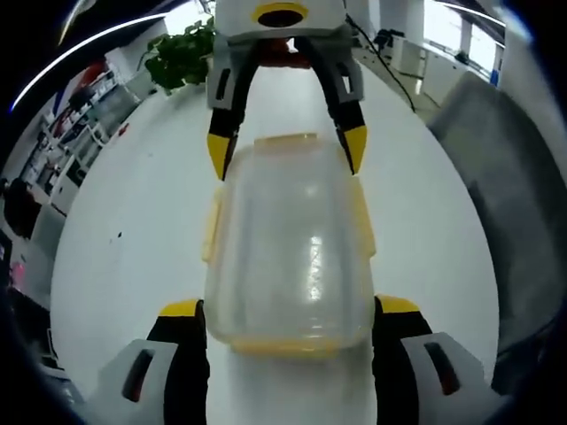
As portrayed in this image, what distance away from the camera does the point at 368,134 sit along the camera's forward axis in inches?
10.57

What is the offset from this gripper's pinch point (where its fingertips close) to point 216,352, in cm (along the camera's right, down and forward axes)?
(-7.0, 9.1, 1.7)

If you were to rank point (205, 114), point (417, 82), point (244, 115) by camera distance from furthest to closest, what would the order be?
point (417, 82) > point (205, 114) > point (244, 115)

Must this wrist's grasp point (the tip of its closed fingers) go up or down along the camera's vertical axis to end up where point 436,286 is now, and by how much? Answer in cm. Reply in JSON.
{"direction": "down", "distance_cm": 2.9}

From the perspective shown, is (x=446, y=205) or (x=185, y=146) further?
(x=185, y=146)

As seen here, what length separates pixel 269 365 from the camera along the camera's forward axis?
13.2 centimetres

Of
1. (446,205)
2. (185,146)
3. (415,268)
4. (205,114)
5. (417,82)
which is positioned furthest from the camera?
(417,82)

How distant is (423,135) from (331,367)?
0.38 metres

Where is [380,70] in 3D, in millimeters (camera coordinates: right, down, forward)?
(1702, -2626, 2390)

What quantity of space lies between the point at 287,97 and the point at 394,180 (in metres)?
0.29

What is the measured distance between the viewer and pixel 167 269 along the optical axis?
0.19 metres

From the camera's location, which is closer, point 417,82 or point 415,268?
point 415,268

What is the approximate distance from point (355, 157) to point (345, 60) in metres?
0.09

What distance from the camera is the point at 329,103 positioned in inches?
5.01

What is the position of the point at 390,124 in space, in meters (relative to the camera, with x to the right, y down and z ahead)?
(0.187, -0.163, 0.280)

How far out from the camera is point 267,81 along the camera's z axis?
1.445 feet

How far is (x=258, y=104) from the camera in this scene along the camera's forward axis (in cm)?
36.1

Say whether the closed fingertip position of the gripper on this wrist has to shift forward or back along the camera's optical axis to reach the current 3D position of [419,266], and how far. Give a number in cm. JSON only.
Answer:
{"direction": "forward", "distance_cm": 3.6}

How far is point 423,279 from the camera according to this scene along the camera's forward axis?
0.15 meters

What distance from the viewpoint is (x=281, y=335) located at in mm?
126

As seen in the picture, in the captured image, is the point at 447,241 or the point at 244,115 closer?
the point at 244,115

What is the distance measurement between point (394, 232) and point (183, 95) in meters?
0.78

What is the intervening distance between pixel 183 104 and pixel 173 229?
48.5cm

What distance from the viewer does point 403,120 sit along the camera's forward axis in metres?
0.28

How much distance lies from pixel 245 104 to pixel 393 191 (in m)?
0.20

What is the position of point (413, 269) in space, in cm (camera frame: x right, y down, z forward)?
(13.2, 6.0, 16.0)

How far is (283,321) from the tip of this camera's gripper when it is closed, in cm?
3.5
